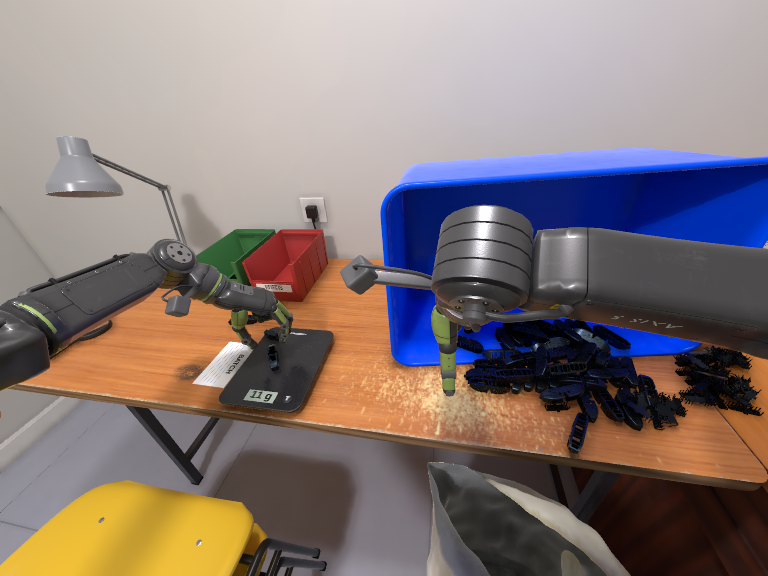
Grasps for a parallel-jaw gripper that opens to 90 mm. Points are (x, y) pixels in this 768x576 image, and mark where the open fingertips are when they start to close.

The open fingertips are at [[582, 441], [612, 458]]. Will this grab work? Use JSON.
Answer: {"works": false, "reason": "finger_hits_object"}

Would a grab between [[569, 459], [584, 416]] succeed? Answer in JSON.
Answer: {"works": false, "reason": "blocked"}

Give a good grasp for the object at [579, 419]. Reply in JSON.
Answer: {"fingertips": [[562, 429], [590, 443]]}

